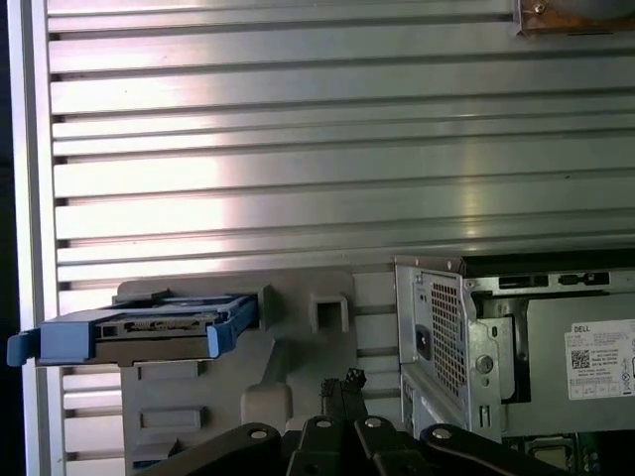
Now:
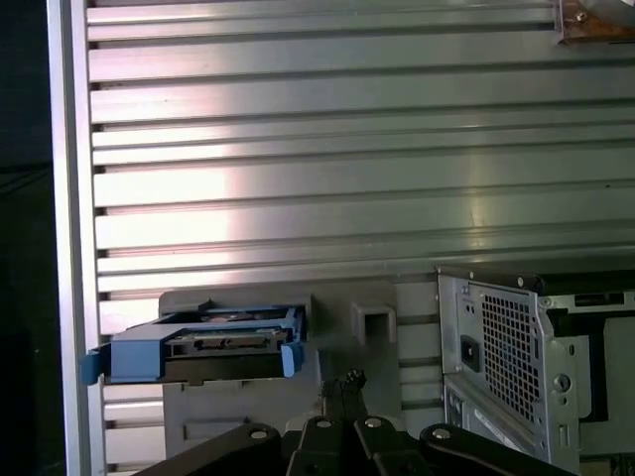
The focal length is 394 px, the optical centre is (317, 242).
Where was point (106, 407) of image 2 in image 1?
[66, 396]
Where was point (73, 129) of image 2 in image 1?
[34, 120]
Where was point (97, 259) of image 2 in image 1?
[57, 249]
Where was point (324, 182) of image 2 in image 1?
[283, 173]
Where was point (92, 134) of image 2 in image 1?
[53, 125]
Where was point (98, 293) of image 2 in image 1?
[58, 282]
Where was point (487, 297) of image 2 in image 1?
[435, 285]
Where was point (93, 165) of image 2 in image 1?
[54, 155]
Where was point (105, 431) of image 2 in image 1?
[65, 420]
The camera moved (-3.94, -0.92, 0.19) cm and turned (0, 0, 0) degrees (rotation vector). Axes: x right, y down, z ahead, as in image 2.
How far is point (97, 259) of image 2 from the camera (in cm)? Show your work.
Match in image 1: (57, 249)
Lens distortion: small
With the camera's turn undone = (57, 249) rotated by (0, 0, 0) degrees = (57, 249)
Disparity in x = 57 − 97 = -40 px
Pixels from centre = 57 − 317 = -260 px
Depth = (focal length × move right − pixels from centre × move ahead) ÷ disparity = (394 × (-3.94) − (-260) × 0.19) ÷ (-40) = (-1552.36 − (-49.4)) ÷ (-40) = -1502.96 ÷ (-40) = 37.6 cm
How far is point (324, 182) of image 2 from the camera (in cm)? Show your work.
Match in image 1: (283, 173)
Lens distortion: small
With the camera's turn undone = (283, 173) rotated by (0, 0, 0) degrees = (283, 173)
Disparity in x = 283 − 324 = -41 px
Pixels from centre = 283 − 317 = -34 px
Depth = (focal length × move right − pixels from centre × move ahead) ÷ disparity = (394 × (-3.94) − (-34) × 0.19) ÷ (-41) = (-1552.36 − (-6.46)) ÷ (-41) = -1545.9 ÷ (-41) = 37.7 cm
